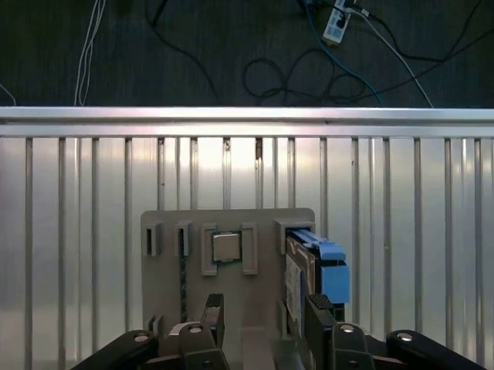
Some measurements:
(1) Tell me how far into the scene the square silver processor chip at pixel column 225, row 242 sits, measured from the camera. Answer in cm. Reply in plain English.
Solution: The square silver processor chip at pixel column 225, row 242 has a depth from the camera of 35.6cm.
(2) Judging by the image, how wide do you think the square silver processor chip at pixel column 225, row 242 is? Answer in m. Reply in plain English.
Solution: A grasp on the square silver processor chip at pixel column 225, row 242 requires a jaw opening of about 0.031m.
